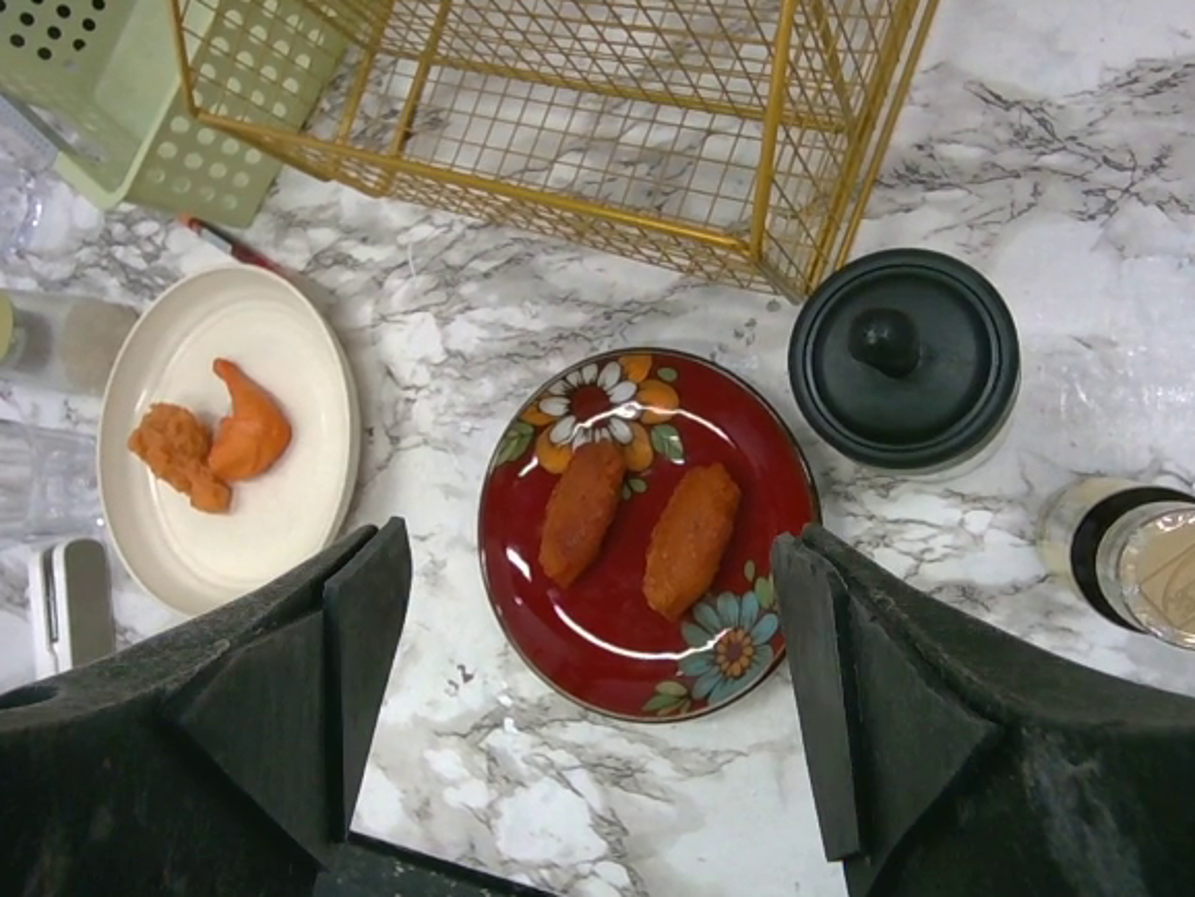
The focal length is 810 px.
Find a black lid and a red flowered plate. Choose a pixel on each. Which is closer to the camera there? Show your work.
Black lid: pixel (902, 344), depth ≈ 19.1 cm
Red flowered plate: pixel (677, 412), depth ≈ 35.5 cm
Comparison: 19.1 < 35.5
Closer: black lid
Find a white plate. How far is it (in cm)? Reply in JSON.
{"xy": [195, 561], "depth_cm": 47.9}
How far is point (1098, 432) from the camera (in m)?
0.297
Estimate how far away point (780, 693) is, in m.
0.339
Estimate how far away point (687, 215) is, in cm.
37.0
